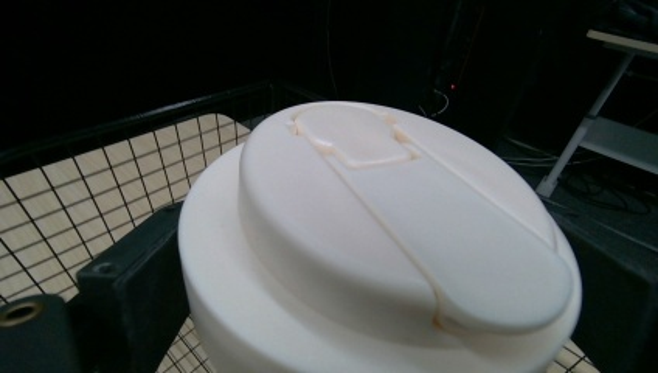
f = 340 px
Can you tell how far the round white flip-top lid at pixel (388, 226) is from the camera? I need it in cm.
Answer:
6
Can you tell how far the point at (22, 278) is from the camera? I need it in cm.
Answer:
27
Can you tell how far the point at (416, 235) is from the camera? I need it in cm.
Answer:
6
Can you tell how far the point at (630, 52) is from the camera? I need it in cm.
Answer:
103
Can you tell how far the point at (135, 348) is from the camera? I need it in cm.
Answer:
6
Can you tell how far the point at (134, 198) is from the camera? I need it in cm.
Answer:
36
